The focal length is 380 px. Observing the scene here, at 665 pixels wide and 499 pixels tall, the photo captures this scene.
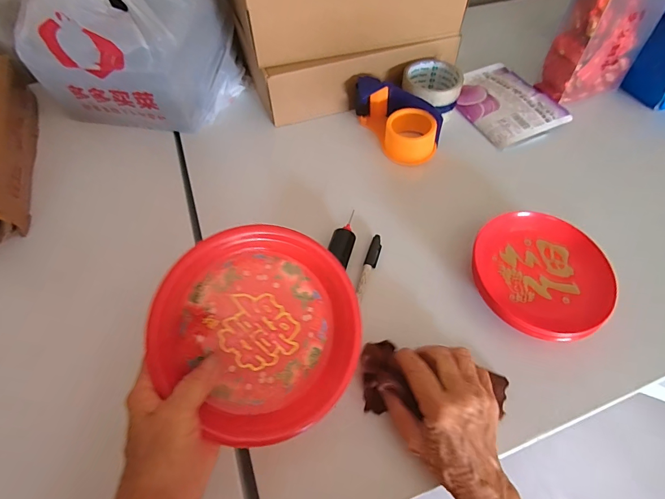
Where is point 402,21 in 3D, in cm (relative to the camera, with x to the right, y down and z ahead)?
(10.1, -32.8, 54.2)

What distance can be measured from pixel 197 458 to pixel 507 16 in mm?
1013

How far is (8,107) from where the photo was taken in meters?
0.52

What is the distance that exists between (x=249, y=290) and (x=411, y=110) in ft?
1.17

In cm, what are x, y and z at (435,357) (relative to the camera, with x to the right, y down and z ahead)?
(9.2, 9.6, 33.9)

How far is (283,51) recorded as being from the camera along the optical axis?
53.3cm

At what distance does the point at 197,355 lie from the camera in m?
0.30

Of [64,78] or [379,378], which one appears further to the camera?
[64,78]

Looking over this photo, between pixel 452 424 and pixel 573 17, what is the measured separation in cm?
59.3

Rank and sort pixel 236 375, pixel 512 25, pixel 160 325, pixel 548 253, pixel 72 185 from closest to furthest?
1. pixel 160 325
2. pixel 236 375
3. pixel 548 253
4. pixel 72 185
5. pixel 512 25

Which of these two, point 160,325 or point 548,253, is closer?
point 160,325

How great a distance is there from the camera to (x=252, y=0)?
0.47m

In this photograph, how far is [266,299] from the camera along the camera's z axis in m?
0.33

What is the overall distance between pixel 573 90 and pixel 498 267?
14.62 inches

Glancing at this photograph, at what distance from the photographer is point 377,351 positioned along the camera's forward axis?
1.186ft

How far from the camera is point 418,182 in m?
0.54

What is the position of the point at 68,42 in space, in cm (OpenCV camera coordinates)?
(-31.6, -24.8, 46.2)

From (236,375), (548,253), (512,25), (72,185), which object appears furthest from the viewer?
(512,25)

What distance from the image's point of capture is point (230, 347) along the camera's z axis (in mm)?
309

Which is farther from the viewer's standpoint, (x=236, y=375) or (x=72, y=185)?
(x=72, y=185)

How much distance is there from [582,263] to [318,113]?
41.6 centimetres

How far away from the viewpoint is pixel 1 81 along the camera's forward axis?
0.54 meters

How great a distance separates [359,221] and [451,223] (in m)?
0.12
